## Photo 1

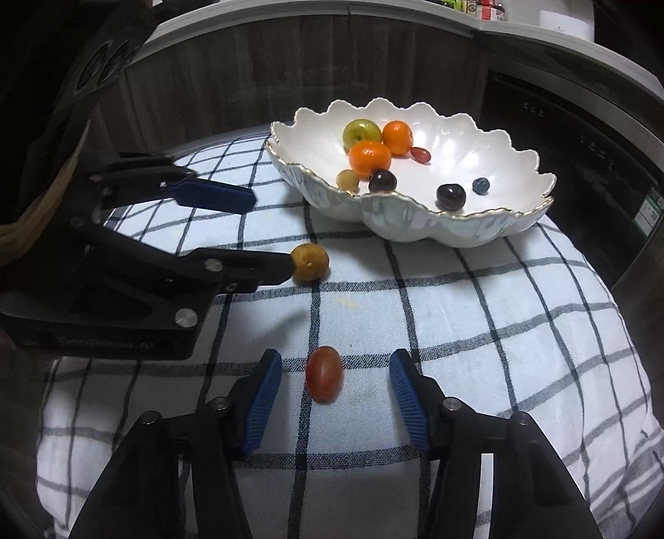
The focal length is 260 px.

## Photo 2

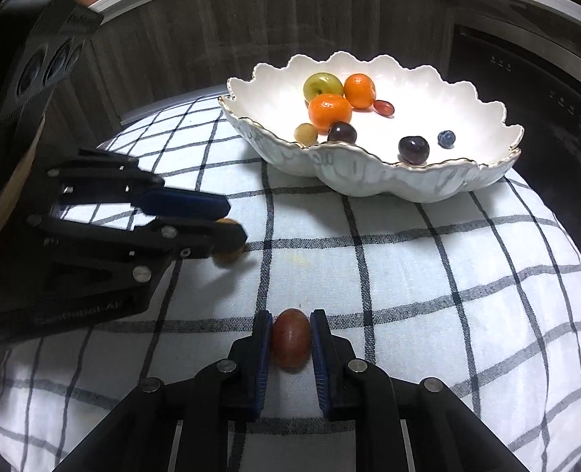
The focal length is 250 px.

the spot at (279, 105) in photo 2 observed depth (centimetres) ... 26.4
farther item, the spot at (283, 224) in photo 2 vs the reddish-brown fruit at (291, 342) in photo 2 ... spot at (283, 224) in photo 2
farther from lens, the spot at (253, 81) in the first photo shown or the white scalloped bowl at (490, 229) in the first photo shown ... spot at (253, 81) in the first photo shown
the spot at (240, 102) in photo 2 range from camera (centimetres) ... 21.0
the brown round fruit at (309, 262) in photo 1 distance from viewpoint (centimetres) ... 16.1
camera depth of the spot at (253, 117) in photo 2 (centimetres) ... 22.0
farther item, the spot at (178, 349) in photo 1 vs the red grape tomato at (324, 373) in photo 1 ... red grape tomato at (324, 373) in photo 1
